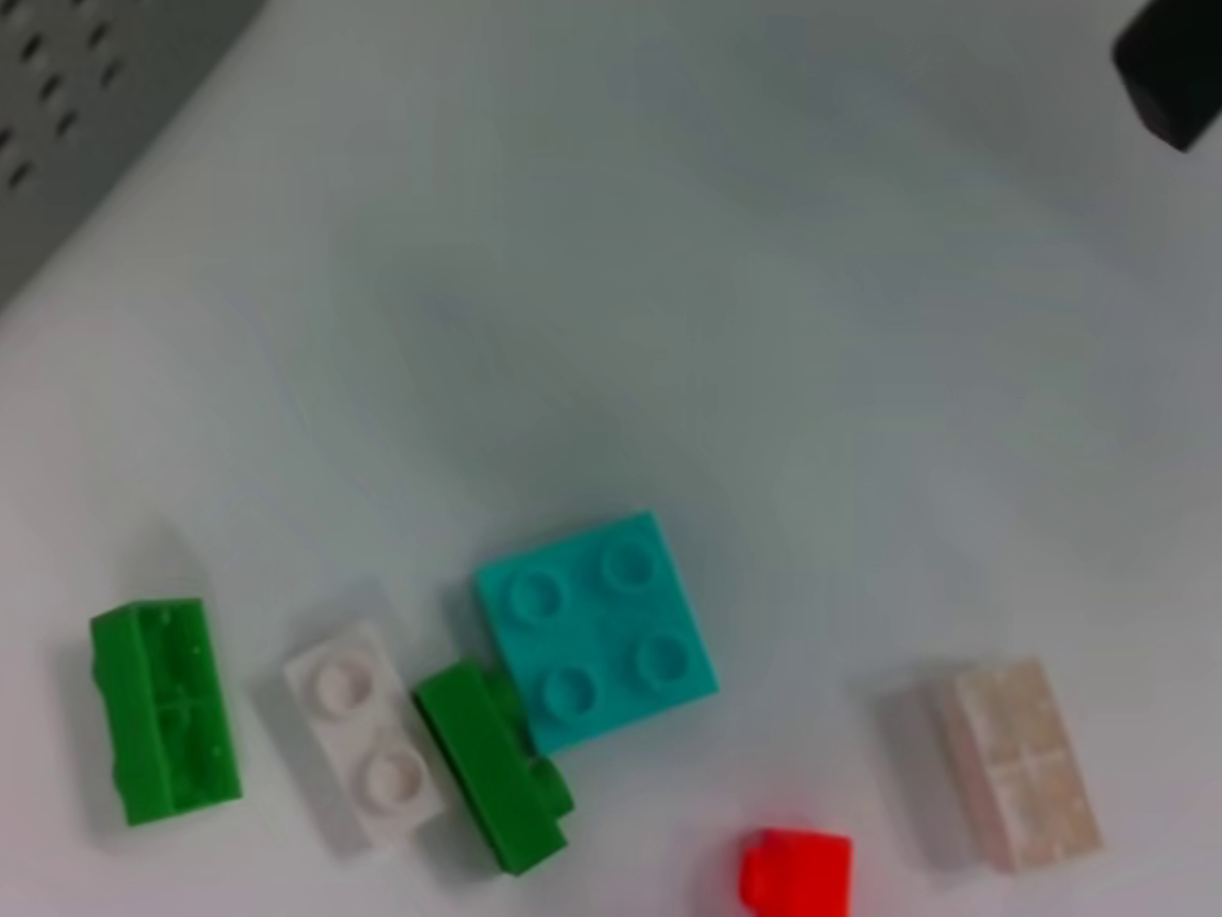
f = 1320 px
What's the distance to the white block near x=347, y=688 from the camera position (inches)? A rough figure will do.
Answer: 8 in.
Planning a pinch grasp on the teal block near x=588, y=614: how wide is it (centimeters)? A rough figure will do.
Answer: 3 cm.
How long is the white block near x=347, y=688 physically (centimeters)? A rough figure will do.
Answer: 3 cm.
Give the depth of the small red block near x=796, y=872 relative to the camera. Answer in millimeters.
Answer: 198 mm.
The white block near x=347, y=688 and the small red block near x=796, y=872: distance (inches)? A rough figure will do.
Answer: 3 in.
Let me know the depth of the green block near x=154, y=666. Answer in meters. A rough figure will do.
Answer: 0.20 m.
